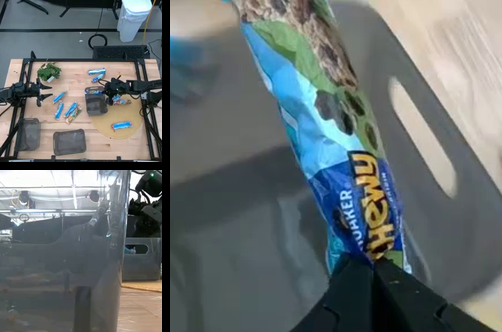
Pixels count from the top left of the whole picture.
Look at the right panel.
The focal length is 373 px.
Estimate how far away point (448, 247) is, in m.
0.195
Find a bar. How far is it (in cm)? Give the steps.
Pixel: (360, 254)
Opposite edges: (292, 145), (372, 114)
Size in pixels = sqrt((372 - 292)^2 + (145 - 114)^2) = 86 px
Actual size ≈ 2.5 cm
Depth = focal length * actual size / size in pixels = 373 * 2.5 / 86 = 10.8 cm
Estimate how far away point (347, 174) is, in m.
0.099
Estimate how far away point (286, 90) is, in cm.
10.2
